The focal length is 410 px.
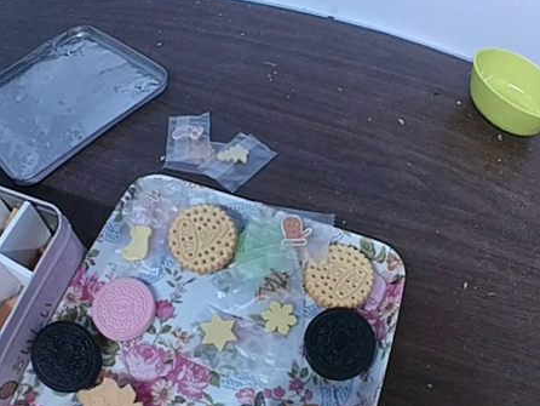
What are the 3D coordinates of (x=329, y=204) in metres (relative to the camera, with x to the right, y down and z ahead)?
(0.047, 0.001, 0.321)

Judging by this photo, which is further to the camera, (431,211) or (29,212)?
(431,211)

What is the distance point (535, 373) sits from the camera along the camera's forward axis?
242 millimetres

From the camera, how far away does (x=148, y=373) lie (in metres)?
0.235

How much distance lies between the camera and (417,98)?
1.322ft

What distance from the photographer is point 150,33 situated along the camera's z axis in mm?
454

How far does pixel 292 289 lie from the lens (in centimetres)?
26.4

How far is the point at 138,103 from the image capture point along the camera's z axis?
1.213 feet

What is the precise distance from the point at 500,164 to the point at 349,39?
22.7 cm

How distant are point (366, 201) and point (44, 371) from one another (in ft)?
0.867

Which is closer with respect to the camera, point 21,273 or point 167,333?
point 21,273

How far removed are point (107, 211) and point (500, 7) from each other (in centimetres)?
48.7

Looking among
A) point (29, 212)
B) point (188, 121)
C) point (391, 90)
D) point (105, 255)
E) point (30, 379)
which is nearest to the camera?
point (30, 379)

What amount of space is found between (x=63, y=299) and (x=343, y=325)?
0.185 metres

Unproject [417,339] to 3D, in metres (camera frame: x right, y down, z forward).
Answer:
(0.101, 0.093, 0.259)

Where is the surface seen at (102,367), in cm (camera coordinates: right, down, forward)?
(-10.9, 10.5, 23.5)

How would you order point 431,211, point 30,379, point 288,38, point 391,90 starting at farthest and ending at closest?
point 288,38
point 391,90
point 431,211
point 30,379

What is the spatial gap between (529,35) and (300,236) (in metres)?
0.410

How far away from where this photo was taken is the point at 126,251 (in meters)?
0.280

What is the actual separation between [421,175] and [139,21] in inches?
15.14

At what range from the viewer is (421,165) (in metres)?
0.349

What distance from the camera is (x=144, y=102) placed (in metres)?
0.375
